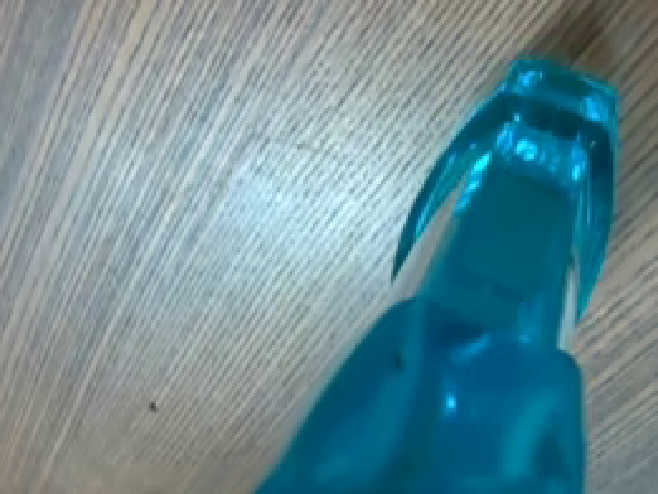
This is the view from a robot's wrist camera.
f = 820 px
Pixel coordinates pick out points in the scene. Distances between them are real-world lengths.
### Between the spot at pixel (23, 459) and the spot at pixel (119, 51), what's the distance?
Approximately 17.1 cm.

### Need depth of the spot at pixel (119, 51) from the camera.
21.2 cm.

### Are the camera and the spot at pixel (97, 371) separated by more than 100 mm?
yes

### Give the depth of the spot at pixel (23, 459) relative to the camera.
It's about 31.1 cm away.

